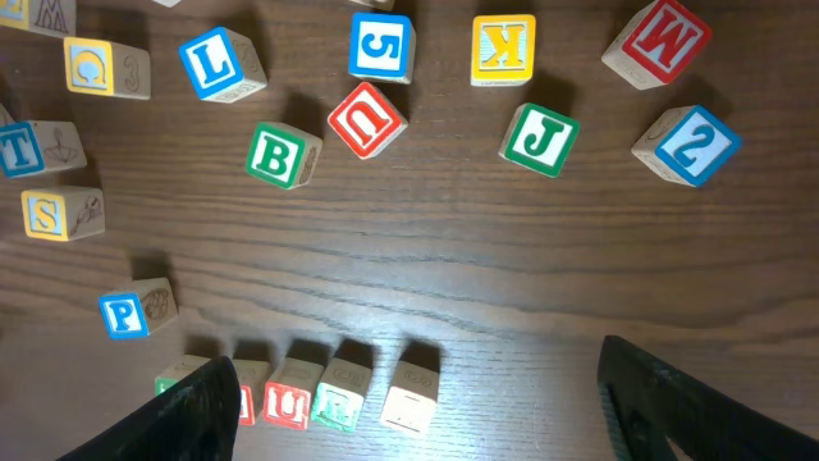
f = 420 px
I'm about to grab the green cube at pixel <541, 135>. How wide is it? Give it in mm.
33 millimetres.
